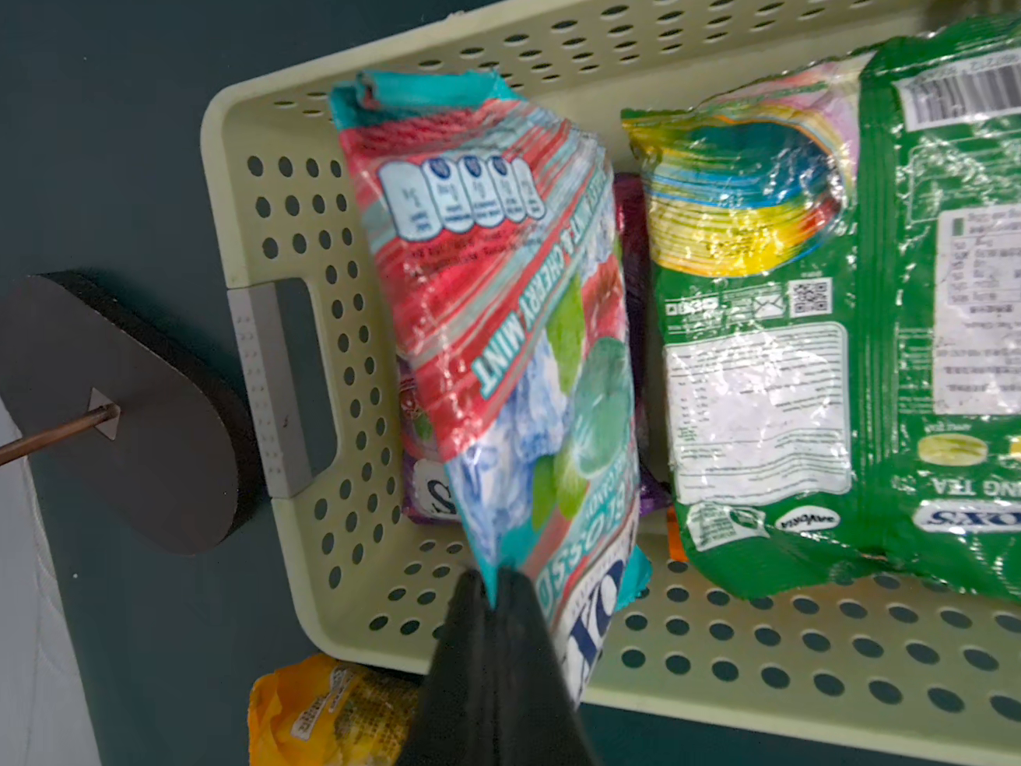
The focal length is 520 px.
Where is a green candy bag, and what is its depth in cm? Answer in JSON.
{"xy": [886, 203], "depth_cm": 15.3}
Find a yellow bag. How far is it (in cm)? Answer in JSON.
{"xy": [331, 713], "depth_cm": 27.8}
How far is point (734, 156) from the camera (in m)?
0.162
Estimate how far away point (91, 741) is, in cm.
43.2
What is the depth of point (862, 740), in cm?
14.9
